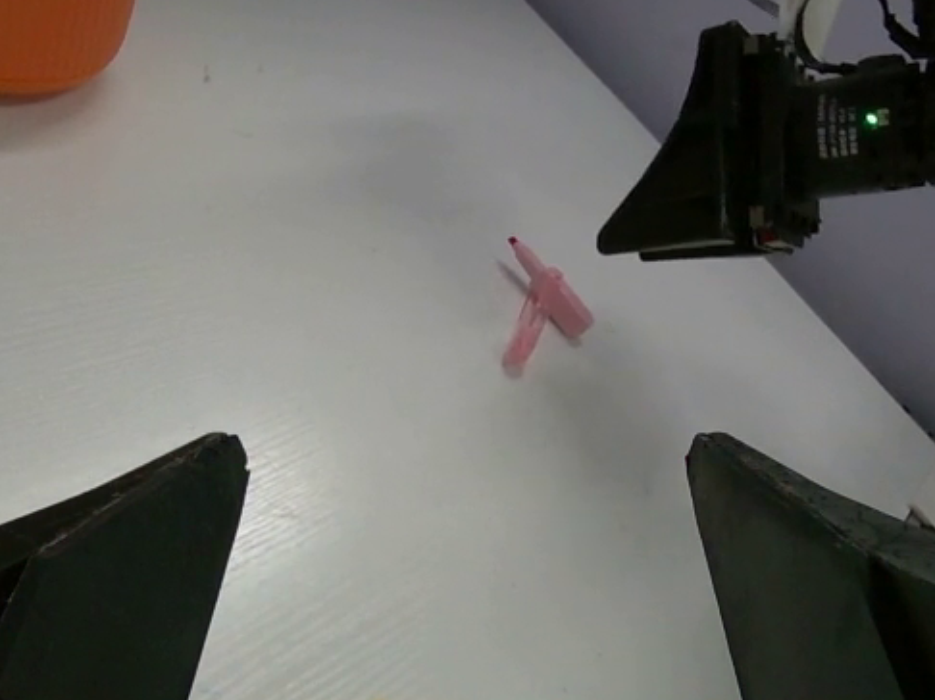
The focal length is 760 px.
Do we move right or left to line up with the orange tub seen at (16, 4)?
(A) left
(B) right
A
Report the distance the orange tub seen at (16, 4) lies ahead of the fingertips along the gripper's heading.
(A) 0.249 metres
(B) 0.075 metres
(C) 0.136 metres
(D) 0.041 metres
A
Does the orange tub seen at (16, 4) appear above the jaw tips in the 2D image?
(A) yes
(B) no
A
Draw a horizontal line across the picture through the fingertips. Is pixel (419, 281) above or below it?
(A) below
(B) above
B
